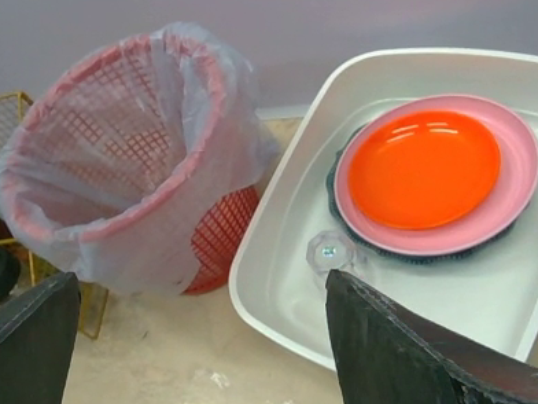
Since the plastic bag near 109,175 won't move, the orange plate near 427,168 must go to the left in the image to meet it.
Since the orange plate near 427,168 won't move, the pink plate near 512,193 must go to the left in the image to meet it.
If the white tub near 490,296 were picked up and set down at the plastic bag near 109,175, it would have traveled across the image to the left.
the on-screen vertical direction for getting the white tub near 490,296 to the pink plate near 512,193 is up
